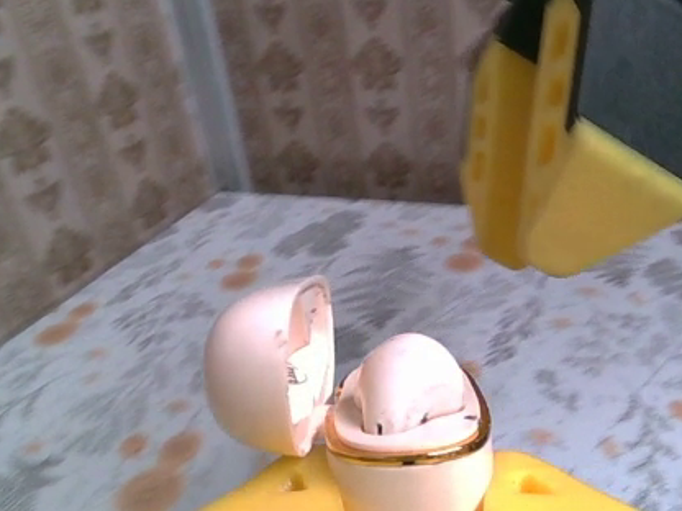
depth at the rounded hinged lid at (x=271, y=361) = 7.7 cm.
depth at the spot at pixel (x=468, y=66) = 75.5 cm.
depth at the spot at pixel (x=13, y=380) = 59.1 cm.
